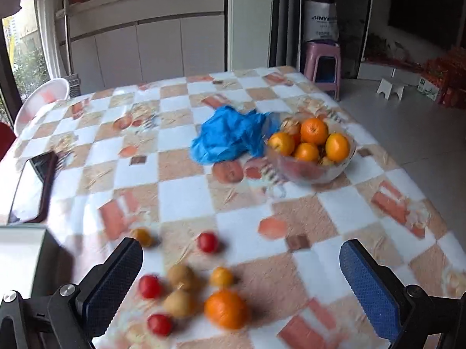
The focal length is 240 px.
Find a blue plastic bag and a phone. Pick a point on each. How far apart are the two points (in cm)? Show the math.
Blue plastic bag: at (229, 133), depth ≈ 33.0 cm
Phone: at (39, 181), depth ≈ 27.5 cm
Difference across the image ≈ 31.0 cm
Depth difference = 33.0 - 27.5 = 5.5 cm
Straight-line distance = √(difference across the image² + depth difference²) = √(31.0² + 5.5²) = 31.5 cm
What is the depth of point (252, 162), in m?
0.33
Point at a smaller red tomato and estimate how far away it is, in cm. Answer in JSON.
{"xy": [159, 324], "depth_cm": 15.3}
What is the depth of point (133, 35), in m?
1.23
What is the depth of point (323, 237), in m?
0.24
